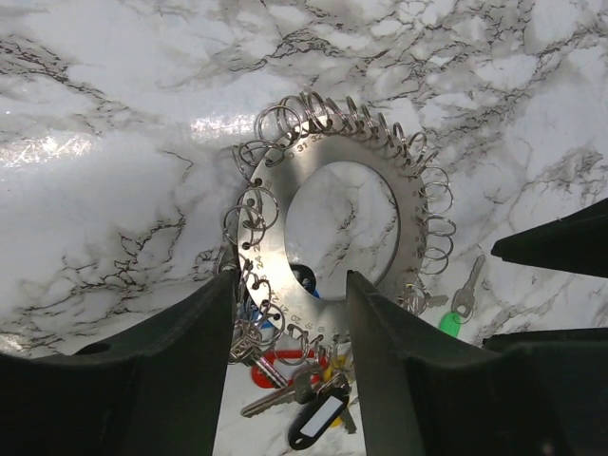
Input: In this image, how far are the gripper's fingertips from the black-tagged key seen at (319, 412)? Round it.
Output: 0.13 m.
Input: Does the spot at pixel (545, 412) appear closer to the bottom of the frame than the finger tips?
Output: Yes.
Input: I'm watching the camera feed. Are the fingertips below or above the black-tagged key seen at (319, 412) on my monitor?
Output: Above.
